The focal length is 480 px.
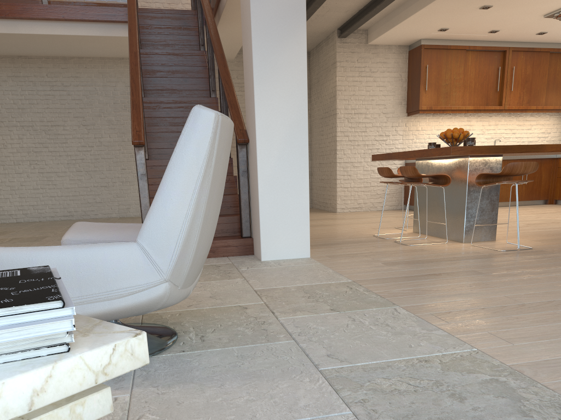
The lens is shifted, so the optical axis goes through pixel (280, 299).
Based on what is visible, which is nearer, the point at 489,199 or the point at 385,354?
the point at 385,354

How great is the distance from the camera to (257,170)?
3990mm

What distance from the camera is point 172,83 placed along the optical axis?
6262mm

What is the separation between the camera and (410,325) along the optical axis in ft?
7.65

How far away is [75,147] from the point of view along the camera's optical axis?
8.86 metres

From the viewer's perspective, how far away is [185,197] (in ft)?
5.76

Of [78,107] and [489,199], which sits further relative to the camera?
[78,107]

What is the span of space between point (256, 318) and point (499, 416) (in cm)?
137

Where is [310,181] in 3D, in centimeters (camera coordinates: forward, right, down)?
(1004, 63, -247)

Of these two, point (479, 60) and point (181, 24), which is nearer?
point (181, 24)

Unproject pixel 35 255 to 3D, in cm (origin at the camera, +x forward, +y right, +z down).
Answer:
(164, -84, -15)

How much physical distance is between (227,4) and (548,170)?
21.0ft

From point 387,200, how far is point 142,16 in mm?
5049

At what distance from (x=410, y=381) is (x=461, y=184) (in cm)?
358

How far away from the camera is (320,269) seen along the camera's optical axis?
3.75 meters

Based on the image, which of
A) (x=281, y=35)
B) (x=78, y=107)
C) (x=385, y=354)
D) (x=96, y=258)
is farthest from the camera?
(x=78, y=107)

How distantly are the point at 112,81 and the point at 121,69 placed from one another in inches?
10.6

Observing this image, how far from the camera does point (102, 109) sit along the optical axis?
28.9 ft

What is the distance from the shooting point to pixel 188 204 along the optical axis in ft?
5.79

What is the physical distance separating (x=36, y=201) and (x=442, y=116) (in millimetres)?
7672

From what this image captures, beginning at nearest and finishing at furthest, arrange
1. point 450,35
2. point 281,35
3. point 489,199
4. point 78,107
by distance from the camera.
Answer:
1. point 281,35
2. point 489,199
3. point 450,35
4. point 78,107

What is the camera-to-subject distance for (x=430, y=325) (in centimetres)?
233

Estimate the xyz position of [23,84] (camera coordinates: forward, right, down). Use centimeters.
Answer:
(843, -453, -379)
